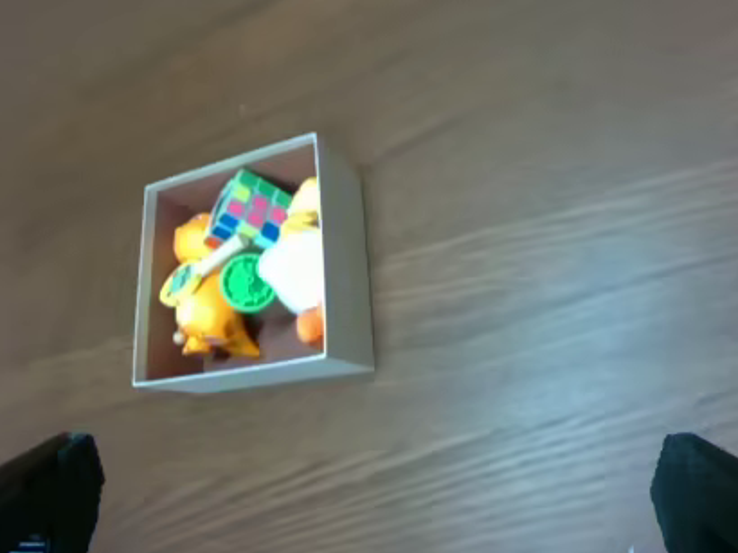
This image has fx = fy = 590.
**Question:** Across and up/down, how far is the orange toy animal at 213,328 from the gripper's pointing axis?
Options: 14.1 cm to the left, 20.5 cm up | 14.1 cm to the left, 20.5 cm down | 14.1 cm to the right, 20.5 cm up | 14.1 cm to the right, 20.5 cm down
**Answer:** 14.1 cm to the left, 20.5 cm down

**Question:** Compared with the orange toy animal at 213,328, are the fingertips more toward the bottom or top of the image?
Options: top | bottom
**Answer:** bottom

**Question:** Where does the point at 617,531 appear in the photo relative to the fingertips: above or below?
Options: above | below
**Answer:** below

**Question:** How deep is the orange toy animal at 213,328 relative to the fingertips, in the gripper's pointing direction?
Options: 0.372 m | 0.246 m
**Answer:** 0.372 m

